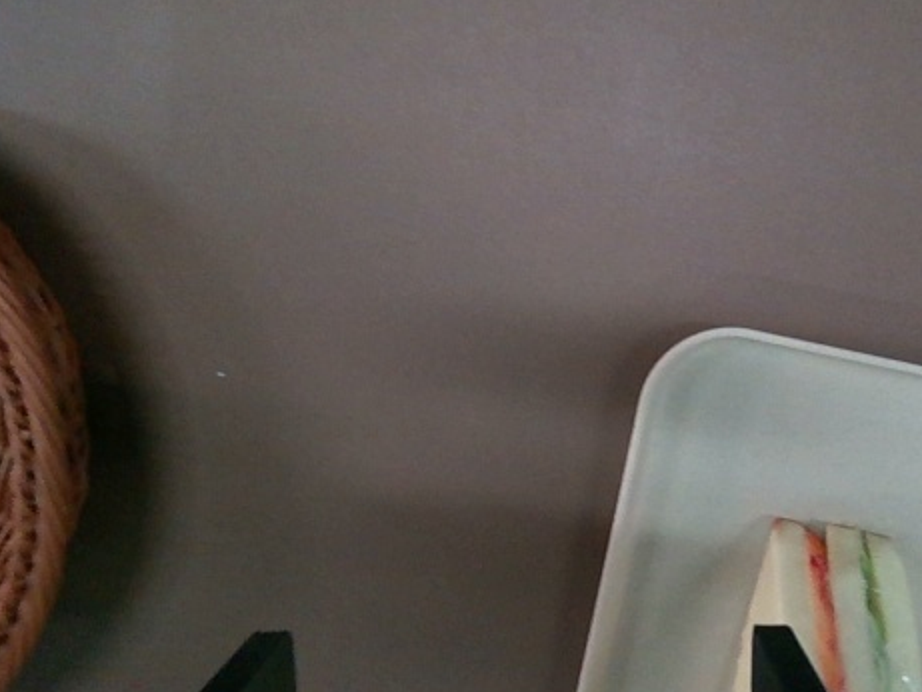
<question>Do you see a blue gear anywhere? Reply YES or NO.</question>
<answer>NO</answer>
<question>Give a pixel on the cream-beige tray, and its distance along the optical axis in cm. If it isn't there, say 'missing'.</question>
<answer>x=701, y=463, 30 cm</answer>
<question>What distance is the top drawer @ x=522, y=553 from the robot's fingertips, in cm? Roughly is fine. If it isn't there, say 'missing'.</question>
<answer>missing</answer>
